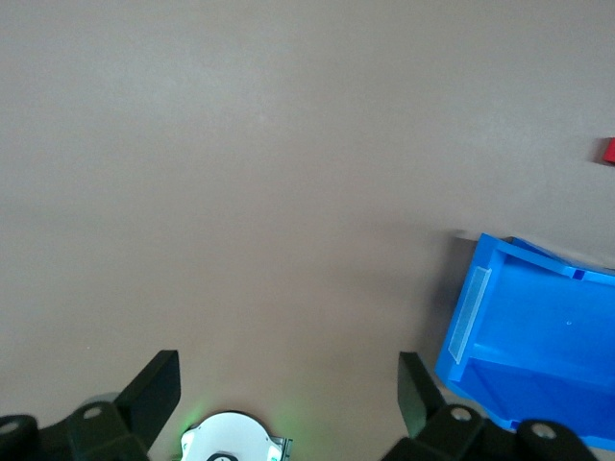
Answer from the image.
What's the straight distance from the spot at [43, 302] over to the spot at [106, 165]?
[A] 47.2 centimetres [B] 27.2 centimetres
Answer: [B] 27.2 centimetres
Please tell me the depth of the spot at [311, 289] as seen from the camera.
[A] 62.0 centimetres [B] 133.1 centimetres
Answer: [A] 62.0 centimetres
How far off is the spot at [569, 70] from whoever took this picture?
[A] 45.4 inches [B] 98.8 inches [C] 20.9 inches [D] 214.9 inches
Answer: [C] 20.9 inches
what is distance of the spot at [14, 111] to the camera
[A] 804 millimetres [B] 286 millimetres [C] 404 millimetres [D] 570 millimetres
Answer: [D] 570 millimetres
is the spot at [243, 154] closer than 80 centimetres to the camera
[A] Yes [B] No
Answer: [A] Yes
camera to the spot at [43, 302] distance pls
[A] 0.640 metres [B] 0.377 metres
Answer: [A] 0.640 metres
